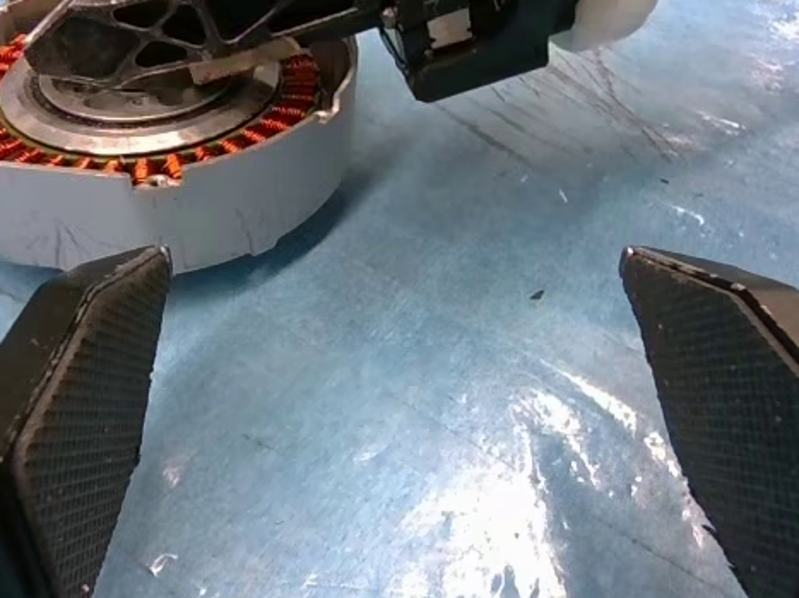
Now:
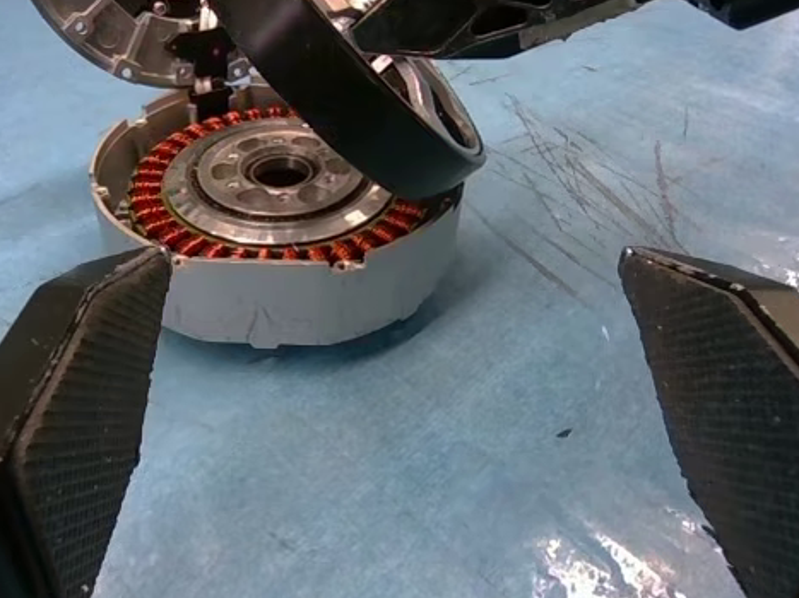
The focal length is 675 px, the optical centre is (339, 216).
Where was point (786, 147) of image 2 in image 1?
[707, 9]
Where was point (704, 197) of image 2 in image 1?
[637, 59]
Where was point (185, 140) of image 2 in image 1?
hidden
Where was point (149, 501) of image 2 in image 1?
hidden
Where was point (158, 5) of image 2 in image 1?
out of view
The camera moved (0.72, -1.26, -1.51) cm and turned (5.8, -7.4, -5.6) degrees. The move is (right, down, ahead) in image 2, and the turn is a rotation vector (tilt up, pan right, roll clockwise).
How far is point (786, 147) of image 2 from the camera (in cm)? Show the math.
Same point in image 1: (707, 9)
Lens distortion: small
Without the rotation = (707, 9) rotated by (-5.8, 7.4, 5.6) degrees = (835, 111)
Shift in x = 835 − 786 = 49 px
Pixels from centre = 835 − 339 = 496 px
Depth = (focal length × move right − pixels from centre × move ahead) / shift = (675 × 0.72 − 496 × (-1.51)) / 49 = (486 − (-748.96)) / 49 = 1234.96 / 49 = 25.2 cm
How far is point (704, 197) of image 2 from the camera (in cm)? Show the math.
Same point in image 1: (637, 59)
Lens distortion: small
Without the rotation = (637, 59) rotated by (-5.8, 7.4, 5.6) degrees = (754, 157)
Shift in x = 754 − 704 = 50 px
Pixels from centre = 754 − 339 = 415 px
Depth = (focal length × move right − pixels from centre × move ahead) / shift = (675 × 0.72 − 415 × (-1.51)) / 50 = (486 − (-626.65)) / 50 = 1112.65 / 50 = 22.3 cm
